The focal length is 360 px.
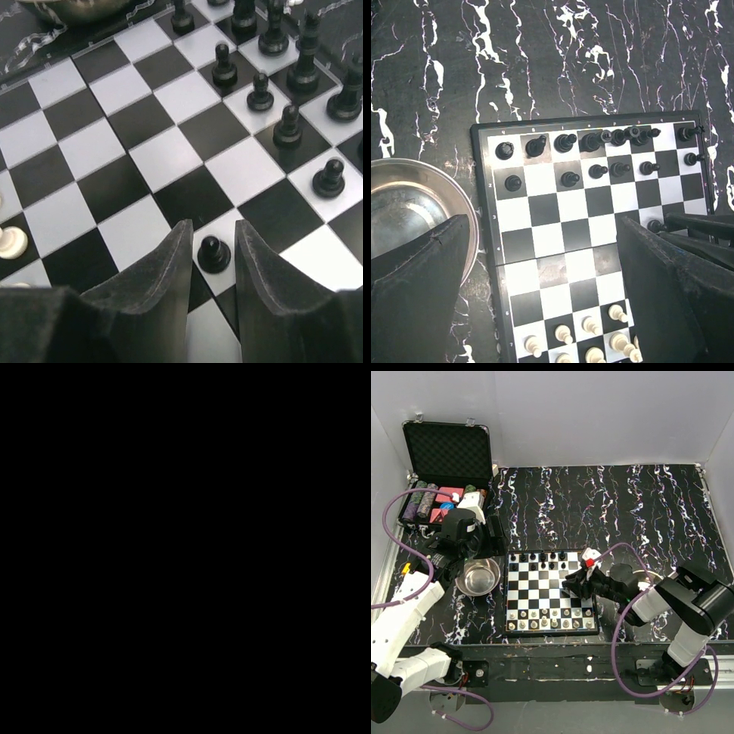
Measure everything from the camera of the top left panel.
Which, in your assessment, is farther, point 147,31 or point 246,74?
point 147,31

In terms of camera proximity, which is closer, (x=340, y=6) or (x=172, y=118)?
(x=172, y=118)

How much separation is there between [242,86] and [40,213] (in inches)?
5.37

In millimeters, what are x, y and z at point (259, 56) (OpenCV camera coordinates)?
(50, -80, 226)

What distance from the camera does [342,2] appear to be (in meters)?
0.26

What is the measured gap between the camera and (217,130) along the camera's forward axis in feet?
0.67

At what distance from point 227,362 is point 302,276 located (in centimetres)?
8.3

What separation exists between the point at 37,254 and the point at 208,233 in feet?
0.28

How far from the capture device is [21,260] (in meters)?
0.19

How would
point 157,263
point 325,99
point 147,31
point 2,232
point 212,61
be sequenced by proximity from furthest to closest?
point 147,31, point 212,61, point 325,99, point 2,232, point 157,263

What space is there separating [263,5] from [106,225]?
0.19 meters

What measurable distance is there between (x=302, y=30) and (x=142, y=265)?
149 millimetres

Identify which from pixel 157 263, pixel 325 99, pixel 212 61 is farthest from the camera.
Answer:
pixel 212 61

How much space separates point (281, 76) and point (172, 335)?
18.2cm

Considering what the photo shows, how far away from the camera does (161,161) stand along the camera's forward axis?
0.20 m

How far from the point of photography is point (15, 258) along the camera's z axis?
19.0 cm

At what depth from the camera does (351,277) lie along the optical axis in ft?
0.51

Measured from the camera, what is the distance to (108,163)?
0.21 meters

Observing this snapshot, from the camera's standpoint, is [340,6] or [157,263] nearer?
[157,263]

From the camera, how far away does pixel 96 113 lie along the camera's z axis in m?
0.23

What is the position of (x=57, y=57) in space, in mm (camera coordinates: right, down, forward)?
(-86, -87, 259)

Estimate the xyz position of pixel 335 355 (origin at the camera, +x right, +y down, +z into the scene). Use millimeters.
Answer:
(14, 16, 31)

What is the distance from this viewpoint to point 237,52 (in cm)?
23.2
